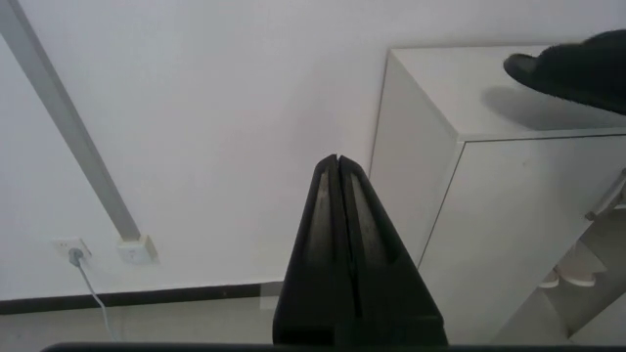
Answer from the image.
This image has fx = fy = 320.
Q1. From where the camera stands, is point (469, 246) or point (45, 261) closer? Answer in JSON.
A1. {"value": "point (469, 246)"}

Q2. From where the camera stands, is point (579, 209) or point (28, 112) closer? Answer in JSON.
A2. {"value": "point (579, 209)"}

Q3. From where the camera stands, is point (501, 108) or point (37, 95) closer? Answer in JSON.
A3. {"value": "point (501, 108)"}

Q4. I'd like the distance from the camera to point (177, 137). In cm, please. Answer in JSON.
A4. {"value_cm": 55.3}

Q5. What's the spatial distance between point (177, 137) and point (469, 246), in cm? Answer in JSON.
A5. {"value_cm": 48.9}

Q6. Point (45, 261) to point (579, 209), how far, in cm? Answer in JSON.
A6. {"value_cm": 99.6}

Q7. Taking depth into account, what's the distance between point (37, 95) and point (501, 108), in cm? Answer in JSON.
A7. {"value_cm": 62.4}

